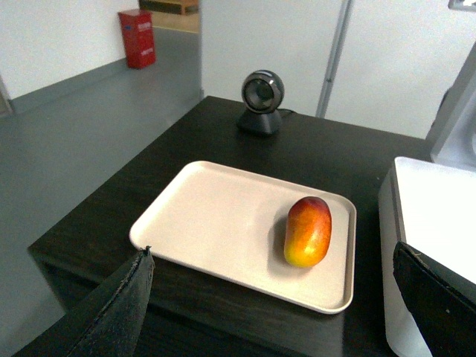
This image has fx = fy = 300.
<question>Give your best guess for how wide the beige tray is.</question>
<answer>Around 301 millimeters, I'd say.</answer>
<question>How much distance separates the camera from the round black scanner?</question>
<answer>It's about 636 millimeters away.</answer>
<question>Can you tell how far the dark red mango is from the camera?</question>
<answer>Its depth is about 377 millimeters.</answer>
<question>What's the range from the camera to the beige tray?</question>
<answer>Around 459 millimeters.</answer>
